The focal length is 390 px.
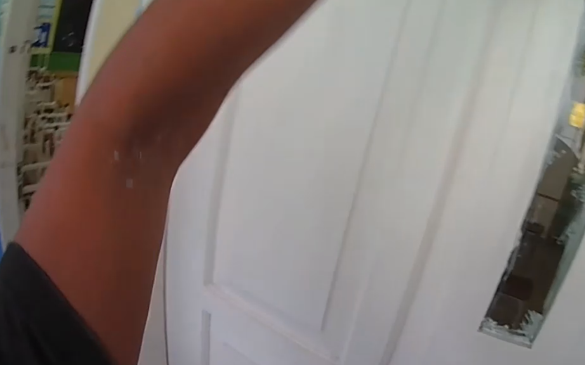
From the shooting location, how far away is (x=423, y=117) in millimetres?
415

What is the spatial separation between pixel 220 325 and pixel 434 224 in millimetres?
449

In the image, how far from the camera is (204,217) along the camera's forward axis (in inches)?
25.46

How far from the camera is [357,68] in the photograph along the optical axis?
45.3 cm

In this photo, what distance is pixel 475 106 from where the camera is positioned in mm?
381

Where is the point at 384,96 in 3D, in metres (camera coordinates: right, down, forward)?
(0.105, -0.100, 0.438)

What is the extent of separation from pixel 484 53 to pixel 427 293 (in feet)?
0.96

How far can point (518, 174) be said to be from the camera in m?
0.36

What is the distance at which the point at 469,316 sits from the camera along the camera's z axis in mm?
416

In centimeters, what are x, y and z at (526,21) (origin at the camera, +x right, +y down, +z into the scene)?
(24.0, -17.6, 33.4)

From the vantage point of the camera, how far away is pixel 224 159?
60.3 cm

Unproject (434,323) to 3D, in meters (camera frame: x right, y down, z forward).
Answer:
(0.171, 0.180, 0.443)

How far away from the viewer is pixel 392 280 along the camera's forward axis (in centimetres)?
46.4

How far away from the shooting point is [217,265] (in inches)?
25.76
